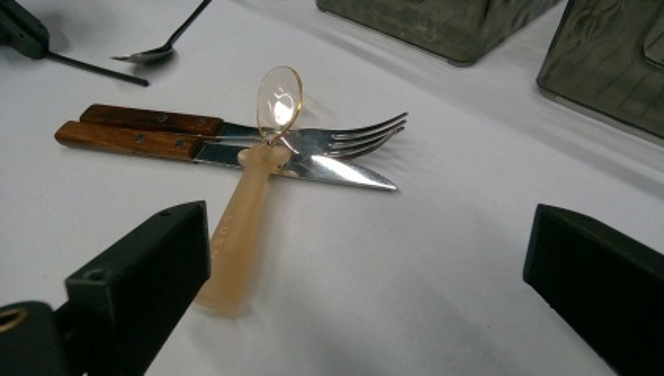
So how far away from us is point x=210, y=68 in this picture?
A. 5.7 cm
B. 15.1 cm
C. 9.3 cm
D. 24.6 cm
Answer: D.
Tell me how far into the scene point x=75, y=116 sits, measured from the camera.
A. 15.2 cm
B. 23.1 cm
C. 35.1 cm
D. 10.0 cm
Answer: B.
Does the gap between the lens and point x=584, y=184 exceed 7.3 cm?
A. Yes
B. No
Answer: A.
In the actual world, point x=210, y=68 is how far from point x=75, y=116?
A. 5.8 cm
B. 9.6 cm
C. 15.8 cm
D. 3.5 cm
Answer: B.
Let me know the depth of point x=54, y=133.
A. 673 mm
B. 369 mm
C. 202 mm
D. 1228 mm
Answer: C.
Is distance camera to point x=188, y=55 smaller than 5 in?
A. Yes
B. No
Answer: B.
